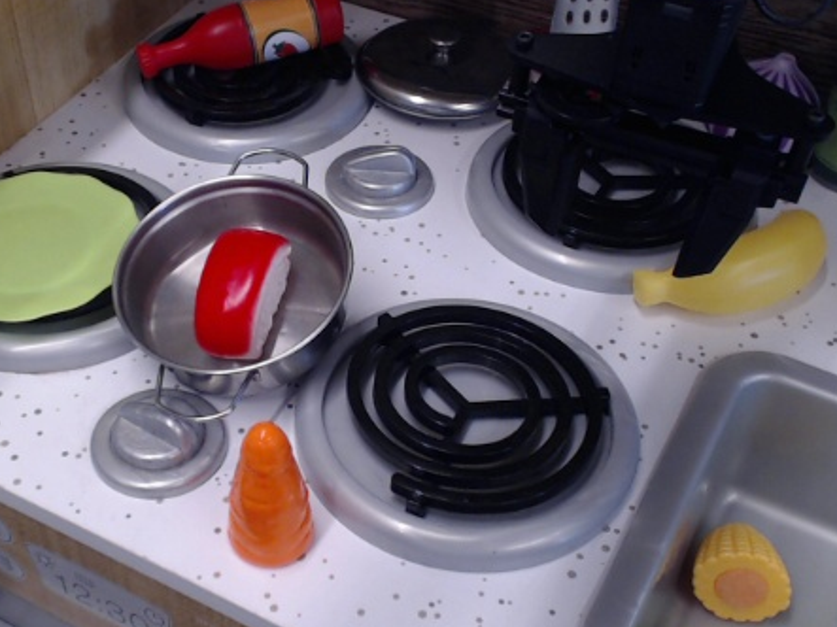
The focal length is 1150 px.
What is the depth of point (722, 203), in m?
0.362
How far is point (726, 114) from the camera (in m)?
0.346
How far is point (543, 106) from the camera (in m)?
0.372
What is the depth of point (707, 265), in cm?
38.4
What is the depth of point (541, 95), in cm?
37.4
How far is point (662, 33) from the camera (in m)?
0.333
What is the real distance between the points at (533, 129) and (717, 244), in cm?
7.1
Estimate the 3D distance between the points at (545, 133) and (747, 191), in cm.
6.6
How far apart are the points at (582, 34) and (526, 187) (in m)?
0.054
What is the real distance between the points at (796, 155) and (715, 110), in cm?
2.9
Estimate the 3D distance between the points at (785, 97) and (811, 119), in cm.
1.2
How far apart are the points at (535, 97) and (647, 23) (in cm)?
4.9
